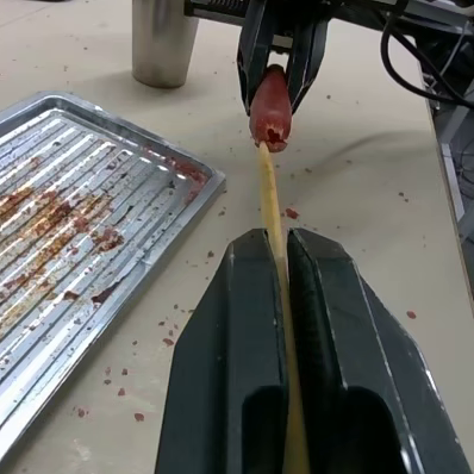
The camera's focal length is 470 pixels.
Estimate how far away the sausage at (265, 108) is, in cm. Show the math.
Actual size: about 1.6 cm
Endpoints: (250, 108), (291, 108)
Apparent size = 291 - 250 = 41 px
Distance = focal length * actual size / apparent size = 470 * 1.6 / 41 = 18.3 cm
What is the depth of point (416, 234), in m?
0.293
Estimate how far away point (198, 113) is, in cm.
36.6
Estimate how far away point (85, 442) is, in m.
0.163
